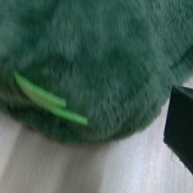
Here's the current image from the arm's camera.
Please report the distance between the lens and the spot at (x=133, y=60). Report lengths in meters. Roughly 0.104 m.
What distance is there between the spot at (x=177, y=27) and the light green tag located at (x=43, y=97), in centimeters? Roughly 7.4 cm.
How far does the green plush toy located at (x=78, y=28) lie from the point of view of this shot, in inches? Roughly 3.4 in.
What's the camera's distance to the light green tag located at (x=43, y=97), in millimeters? Roughly 83 mm.
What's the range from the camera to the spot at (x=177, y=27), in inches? Roughly 5.0 in.
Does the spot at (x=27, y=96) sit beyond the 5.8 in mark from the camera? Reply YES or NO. NO.
